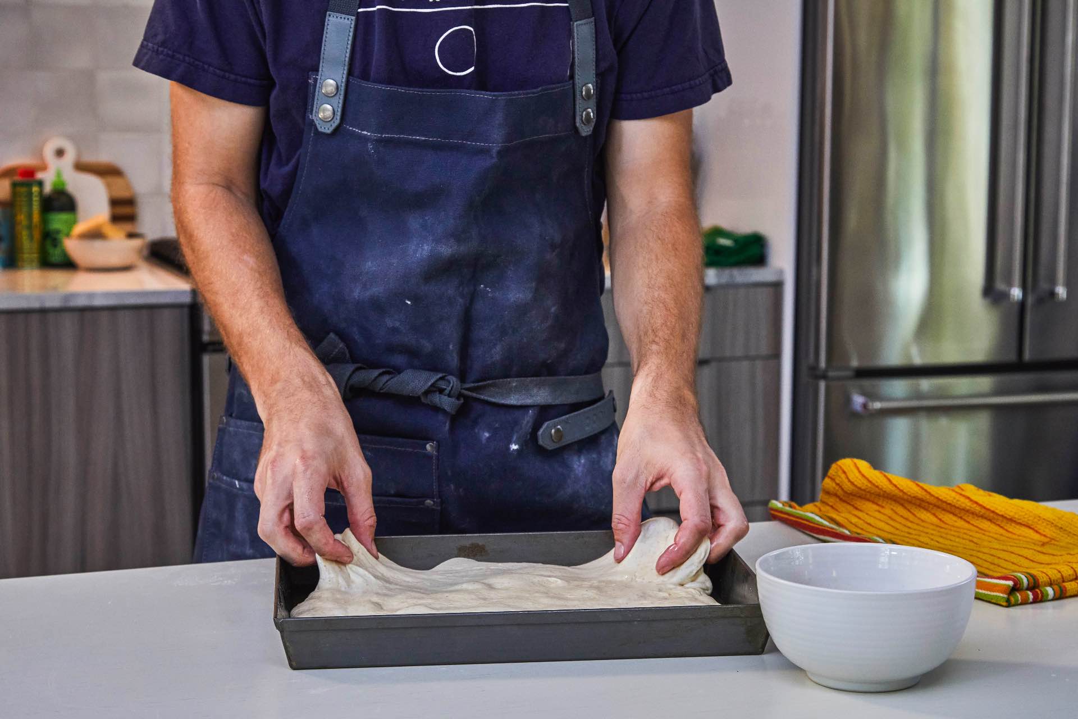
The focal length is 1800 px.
What's the depth to the metal baking pan? No need to be exact. 1.3 m
checking depth order, the green folded cloth or the raw dough near (509,582) nearer the camera? The raw dough
Could you estimate how far the white ceramic bowl near (866,610) is from the camera? No need to be exact. 1.3 m
teleop here, will the green bottle near (57,222) fit between the pads at 0.07 m open? Yes
Give me the range from the camera to the green bottle near (57,222). No need to be exact. 3.4 m
Okay, and how long is the raw dough near (509,582)? No need to be exact. 0.3 m
